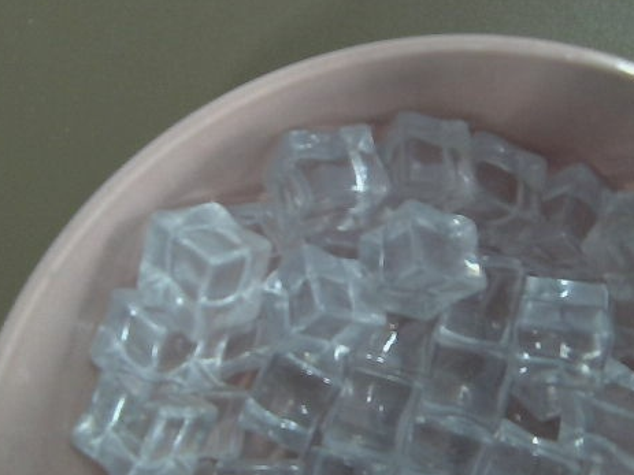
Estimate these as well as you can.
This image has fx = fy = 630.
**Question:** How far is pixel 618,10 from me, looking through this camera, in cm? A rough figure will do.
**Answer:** Approx. 22 cm

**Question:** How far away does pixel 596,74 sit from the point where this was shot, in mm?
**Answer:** Approx. 128 mm

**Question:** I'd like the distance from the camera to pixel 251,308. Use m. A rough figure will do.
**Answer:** Approx. 0.17 m

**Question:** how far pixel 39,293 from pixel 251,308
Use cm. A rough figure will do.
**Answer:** Approx. 5 cm

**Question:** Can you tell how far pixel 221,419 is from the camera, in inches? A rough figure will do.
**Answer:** Approx. 7 in

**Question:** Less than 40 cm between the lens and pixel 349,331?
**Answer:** Yes

